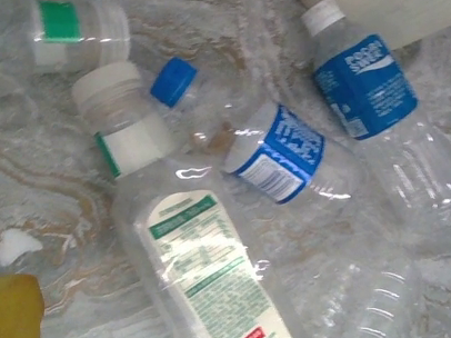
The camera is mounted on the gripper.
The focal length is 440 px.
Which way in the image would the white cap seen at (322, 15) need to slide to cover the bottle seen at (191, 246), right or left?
left
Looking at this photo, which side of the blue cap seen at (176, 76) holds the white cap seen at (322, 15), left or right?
right
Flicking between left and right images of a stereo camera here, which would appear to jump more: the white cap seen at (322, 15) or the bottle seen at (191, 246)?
the bottle
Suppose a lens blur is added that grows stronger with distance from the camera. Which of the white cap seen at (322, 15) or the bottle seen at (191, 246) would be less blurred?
the bottle
